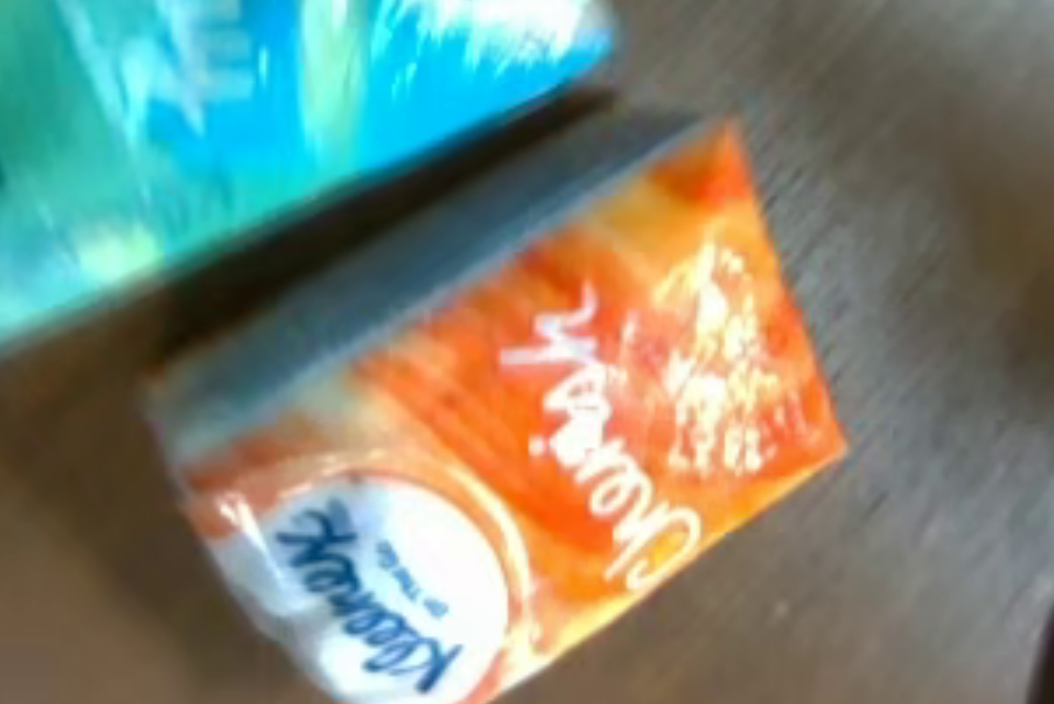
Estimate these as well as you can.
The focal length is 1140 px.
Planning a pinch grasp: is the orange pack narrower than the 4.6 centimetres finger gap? Nope
